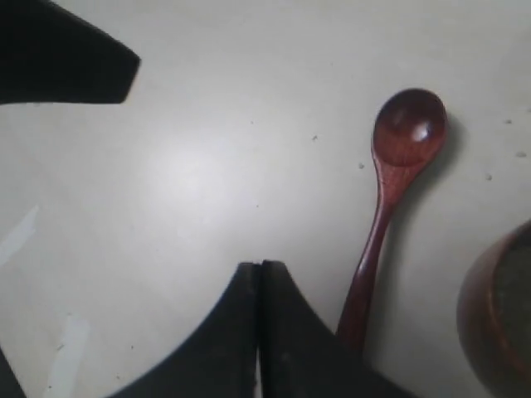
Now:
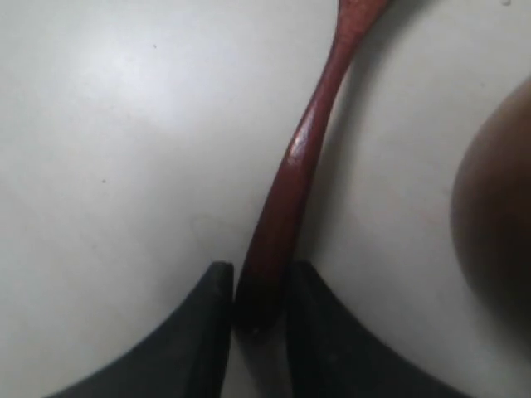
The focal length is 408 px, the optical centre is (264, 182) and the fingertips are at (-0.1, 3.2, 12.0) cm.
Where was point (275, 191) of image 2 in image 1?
[349, 298]
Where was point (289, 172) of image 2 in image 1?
[357, 287]
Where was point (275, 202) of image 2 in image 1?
[350, 306]
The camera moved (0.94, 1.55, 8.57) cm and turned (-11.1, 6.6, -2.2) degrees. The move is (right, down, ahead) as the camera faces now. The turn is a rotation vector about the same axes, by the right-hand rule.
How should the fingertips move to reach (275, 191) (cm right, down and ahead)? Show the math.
Same point in image 1: (349, 298)
Lens distortion: small
With the camera's turn undone = (349, 298) rotated by (11.1, -6.6, 2.2) degrees = (296, 217)
Shift in y = 217 − 191 = 26 px
Pixels from centre = 217 − 182 = 35 px
Depth = (focal length × move down − pixels from centre × move ahead) ÷ shift = (408 × 1.55 − 35 × 8.57) ÷ 26 = (632.4 − 299.95) ÷ 26 = 332.45 ÷ 26 = 12.8 cm
Right of the camera = (x − centre x) × depth ÷ focal length = (275 − 264) × 12.8 ÷ 408 = 0.3 cm
Down from the camera = (y − centre y) × depth ÷ focal length = (191 − 182) × 12.8 ÷ 408 = 0.3 cm
Offset = (right, down, depth) − fingertips = (0.3, 0.3, 12.8) − (-0.1, 3.2, 12.0) = (0.4, -2.9, 0.8) cm
If I closed now, would that point be between the fingertips? no
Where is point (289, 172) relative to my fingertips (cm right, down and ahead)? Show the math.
Same point in image 1: (357, 287)
Lens distortion: small
With the camera's turn undone = (357, 287) rotated by (11.1, -6.6, 2.2) degrees = (304, 207)
Shift in y = 207 − 172 = 35 px
Pixels from centre = 207 − 182 = 25 px
Depth = (focal length × move down − pixels from centre × move ahead) ÷ shift = (408 × 1.55 − 25 × 8.57) ÷ 35 = (632.4 − 214.25) ÷ 35 = 418.15 ÷ 35 = 11.9 cm
Right of the camera = (x − centre x) × depth ÷ focal length = (289 − 264) × 11.9 ÷ 408 = 0.7 cm
Down from the camera = (y − centre y) × depth ÷ focal length = (172 − 182) × 11.9 ÷ 408 = -0.3 cm
Offset = (right, down, depth) − fingertips = (0.7, -0.3, 11.9) − (-0.1, 3.2, 12.0) = (0.8, -3.5, -0.1) cm
If I closed now, would that point be between the fingertips? no
